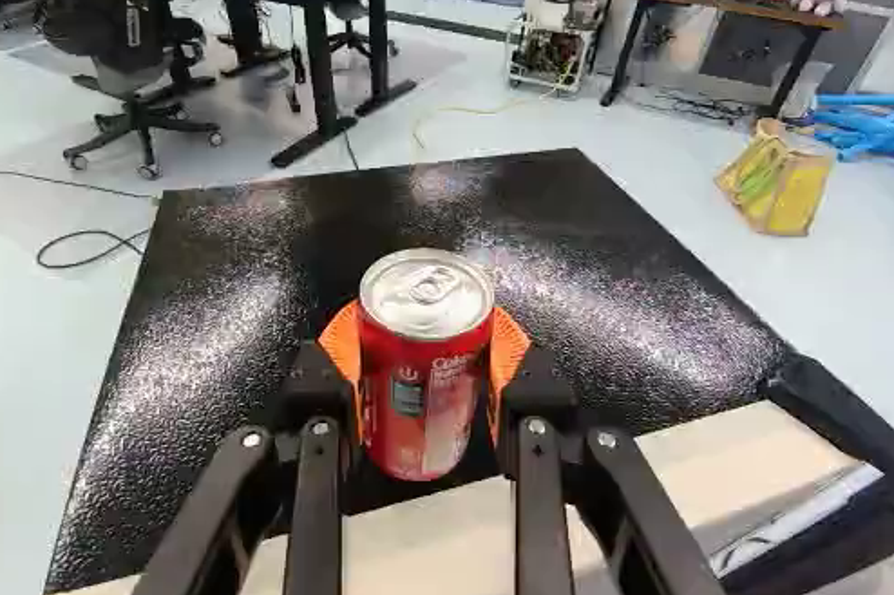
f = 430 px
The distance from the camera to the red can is 13.3 centimeters.
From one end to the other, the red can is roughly 8.4 centimeters.
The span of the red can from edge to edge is 3.9 centimeters.
